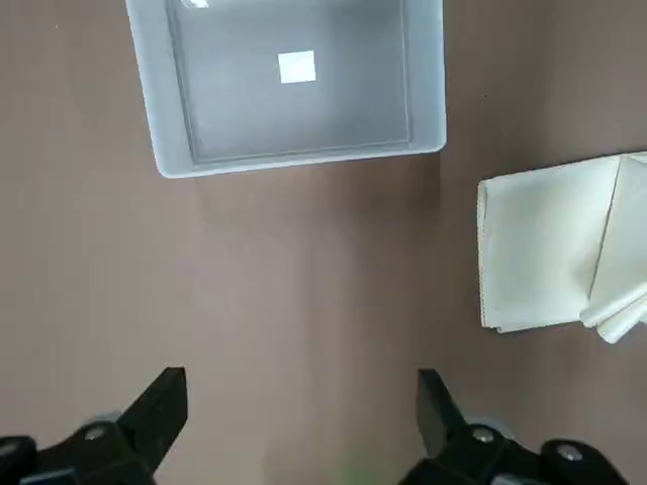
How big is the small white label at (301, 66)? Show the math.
Real size ≈ 4.6 cm
Opposite edges: (279, 69), (314, 65)
Size in pixels = √((314 - 279)² + (69 - 65)²) = 35 px
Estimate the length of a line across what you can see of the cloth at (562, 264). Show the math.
Real size ≈ 23.5 cm
Opposite edges: (562, 166), (562, 322)
Size in pixels = 322 - 166 = 156 px
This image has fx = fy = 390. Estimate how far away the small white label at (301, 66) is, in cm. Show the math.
Distance = focal length × real size / size in pixels = 390 × 4.6 / 35 = 51.3 cm
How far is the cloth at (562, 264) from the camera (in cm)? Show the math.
Distance = focal length × real size / size in pixels = 390 × 23.5 / 156 = 58.8 cm
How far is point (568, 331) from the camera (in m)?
0.616
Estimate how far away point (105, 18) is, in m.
0.482
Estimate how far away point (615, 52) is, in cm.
52.3
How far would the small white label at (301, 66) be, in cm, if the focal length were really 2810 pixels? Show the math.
Distance = focal length × real size / size in pixels = 2810 × 4.6 / 35 = 369.3 cm
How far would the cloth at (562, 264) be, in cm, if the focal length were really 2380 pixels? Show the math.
Distance = focal length × real size / size in pixels = 2380 × 23.5 / 156 = 358.5 cm
